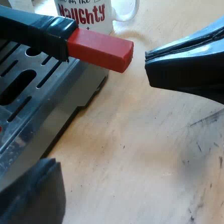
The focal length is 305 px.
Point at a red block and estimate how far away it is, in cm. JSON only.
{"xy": [101, 50], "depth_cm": 21.9}
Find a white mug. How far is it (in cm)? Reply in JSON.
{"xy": [84, 4], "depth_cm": 41.7}
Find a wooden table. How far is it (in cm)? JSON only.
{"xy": [141, 148], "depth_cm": 34.5}
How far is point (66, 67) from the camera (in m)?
0.347
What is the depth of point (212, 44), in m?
0.191
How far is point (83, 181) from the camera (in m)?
0.319
